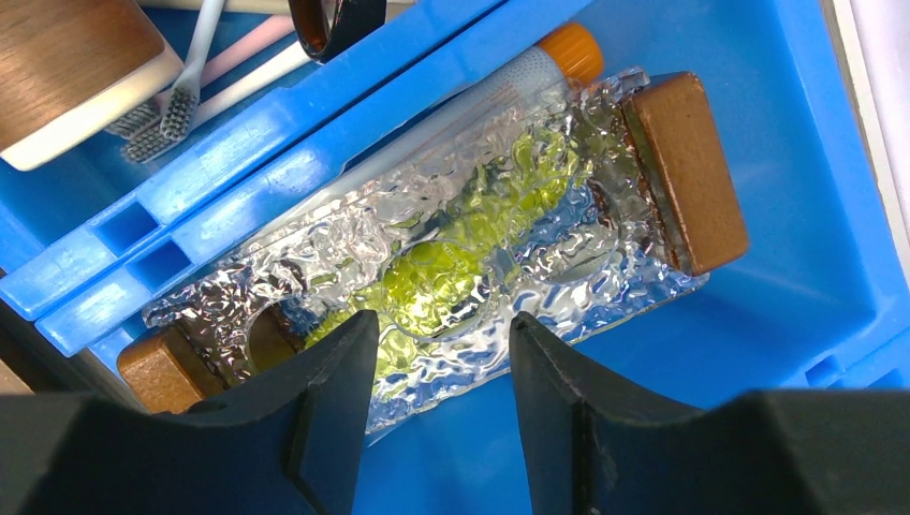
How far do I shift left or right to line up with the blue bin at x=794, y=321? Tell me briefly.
5.0 inches to the right, approximately.
